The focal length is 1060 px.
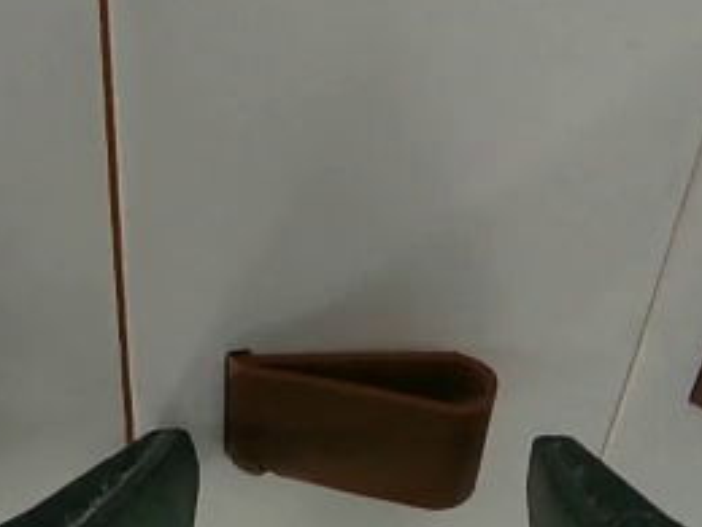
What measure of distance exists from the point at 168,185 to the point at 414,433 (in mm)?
46

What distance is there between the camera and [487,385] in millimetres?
139

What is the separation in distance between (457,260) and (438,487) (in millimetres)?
32

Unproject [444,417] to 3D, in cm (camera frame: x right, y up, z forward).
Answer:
(1.2, -2.0, 13.7)

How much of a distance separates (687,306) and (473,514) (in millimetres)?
49

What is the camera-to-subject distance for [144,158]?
0.396 ft

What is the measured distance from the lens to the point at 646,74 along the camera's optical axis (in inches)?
5.03

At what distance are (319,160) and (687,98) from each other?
0.047 metres

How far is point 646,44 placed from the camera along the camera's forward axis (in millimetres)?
126

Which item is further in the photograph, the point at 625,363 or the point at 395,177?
the point at 625,363

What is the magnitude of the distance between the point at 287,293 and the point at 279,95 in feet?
0.092

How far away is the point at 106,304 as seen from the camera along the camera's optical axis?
131mm

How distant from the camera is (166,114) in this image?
11.8 cm

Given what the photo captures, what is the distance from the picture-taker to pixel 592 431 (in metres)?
0.165

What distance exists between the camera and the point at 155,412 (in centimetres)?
14.3

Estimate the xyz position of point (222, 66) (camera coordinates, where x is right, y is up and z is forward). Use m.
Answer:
(-0.014, 0.021, 0.116)

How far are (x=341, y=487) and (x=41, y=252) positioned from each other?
0.052 meters

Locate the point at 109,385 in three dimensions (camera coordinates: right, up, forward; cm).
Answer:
(-3.1, -1.6, 13.9)

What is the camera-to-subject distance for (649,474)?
0.577 ft
